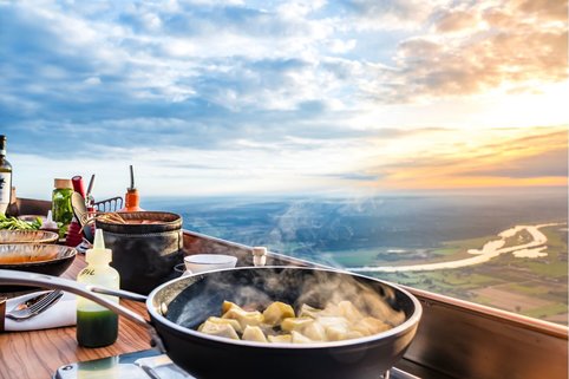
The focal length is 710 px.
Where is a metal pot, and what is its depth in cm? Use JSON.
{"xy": [144, 248], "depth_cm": 131.9}
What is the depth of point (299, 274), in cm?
105.3
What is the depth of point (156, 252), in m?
1.328
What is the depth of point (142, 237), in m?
1.314
